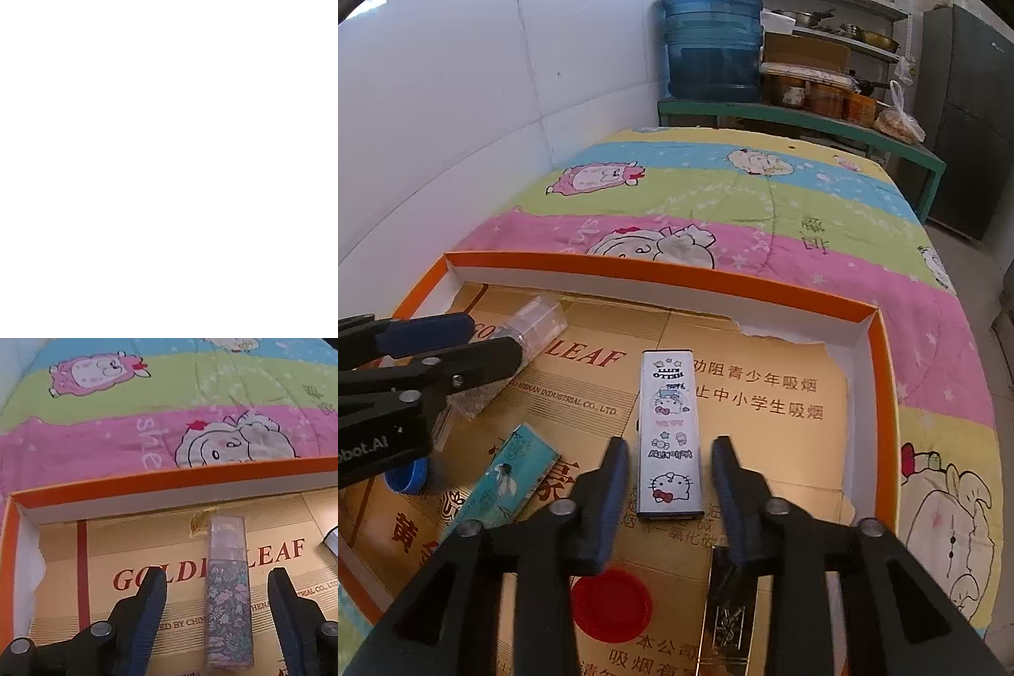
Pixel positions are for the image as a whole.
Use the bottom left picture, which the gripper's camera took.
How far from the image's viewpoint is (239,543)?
0.455 feet

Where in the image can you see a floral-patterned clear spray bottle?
[229,600]

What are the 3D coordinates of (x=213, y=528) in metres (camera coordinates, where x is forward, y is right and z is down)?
(0.146, 0.023, 0.011)

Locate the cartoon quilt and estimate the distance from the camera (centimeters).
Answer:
(179,407), 24.5 centimeters

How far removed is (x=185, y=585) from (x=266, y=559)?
0.049m

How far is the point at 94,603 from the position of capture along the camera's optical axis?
0.140 m

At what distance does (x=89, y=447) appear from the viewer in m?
0.214

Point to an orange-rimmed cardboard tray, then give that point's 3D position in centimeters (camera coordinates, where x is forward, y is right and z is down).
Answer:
[206, 475], at (15.9, 2.1, -1.7)

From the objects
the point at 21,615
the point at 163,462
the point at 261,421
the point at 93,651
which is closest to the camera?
the point at 93,651

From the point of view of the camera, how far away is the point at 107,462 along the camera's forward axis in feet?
0.670

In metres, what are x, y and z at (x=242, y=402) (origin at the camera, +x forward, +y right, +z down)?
(0.252, 0.068, -0.100)

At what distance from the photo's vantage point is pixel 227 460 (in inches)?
8.01

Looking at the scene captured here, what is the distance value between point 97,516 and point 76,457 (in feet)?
0.211

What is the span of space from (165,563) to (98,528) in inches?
1.82

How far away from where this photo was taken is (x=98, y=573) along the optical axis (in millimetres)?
151

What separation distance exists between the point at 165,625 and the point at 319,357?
1.415 ft

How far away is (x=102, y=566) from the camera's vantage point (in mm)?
153

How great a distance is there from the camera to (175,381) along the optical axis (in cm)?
27.4

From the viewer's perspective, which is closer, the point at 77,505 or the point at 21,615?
the point at 21,615

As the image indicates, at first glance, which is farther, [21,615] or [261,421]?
[261,421]
